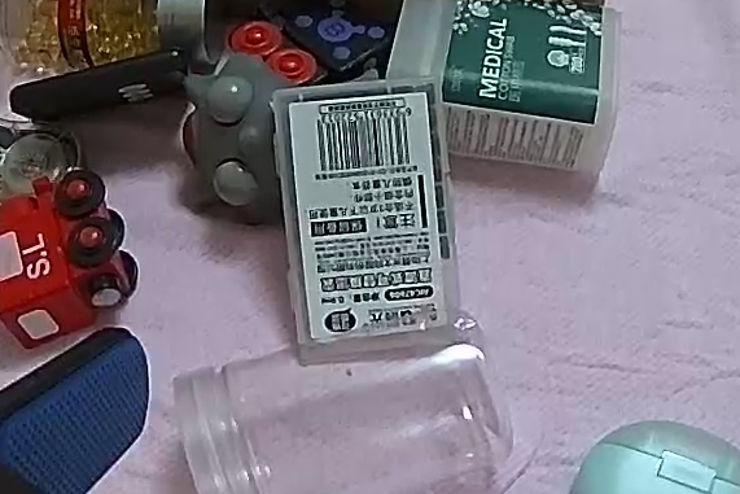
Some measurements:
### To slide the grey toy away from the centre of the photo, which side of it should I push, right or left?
right

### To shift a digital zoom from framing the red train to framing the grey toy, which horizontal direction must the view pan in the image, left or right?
right

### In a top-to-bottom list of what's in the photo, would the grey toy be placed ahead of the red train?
yes

